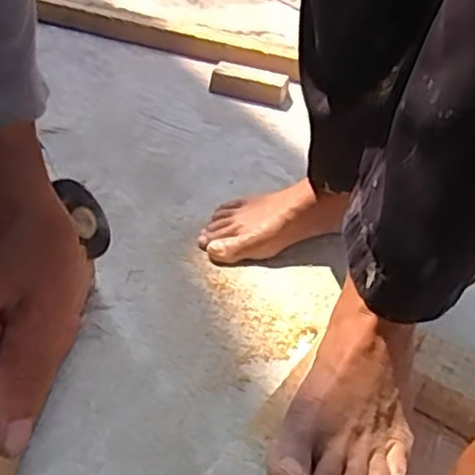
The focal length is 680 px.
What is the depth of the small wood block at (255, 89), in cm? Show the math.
Edge pixels: (209, 80), (291, 100)
True size ≈ 13.4 cm
Apparent size = √((291 - 209)² + (100 - 80)²) = 84 px
Depth = focal length · true size / apparent size = 680 · 13.4 / 84 = 108.5 cm
